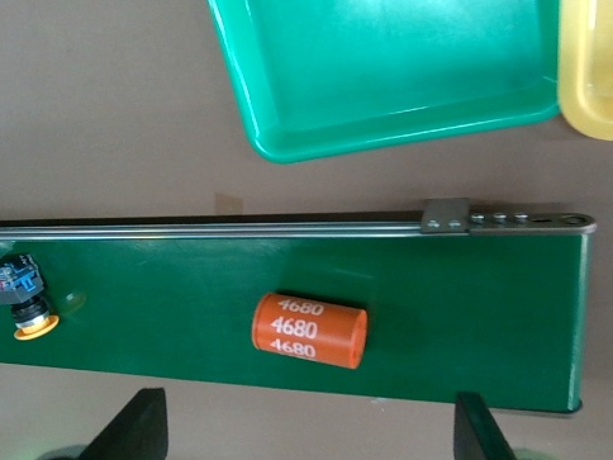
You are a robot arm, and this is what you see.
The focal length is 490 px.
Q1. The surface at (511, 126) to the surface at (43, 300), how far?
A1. Roughly 45.7 centimetres

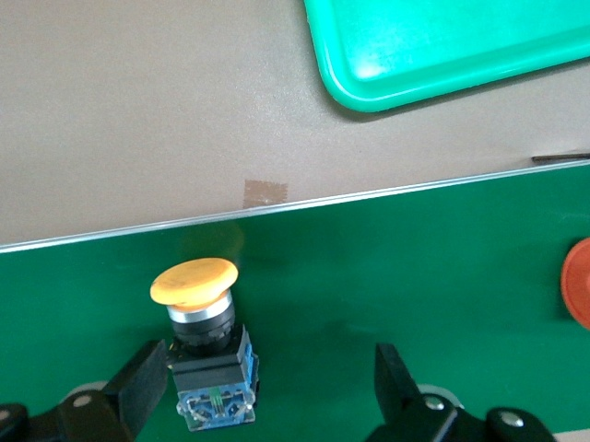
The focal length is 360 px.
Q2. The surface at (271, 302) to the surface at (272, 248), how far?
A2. Roughly 2.9 centimetres

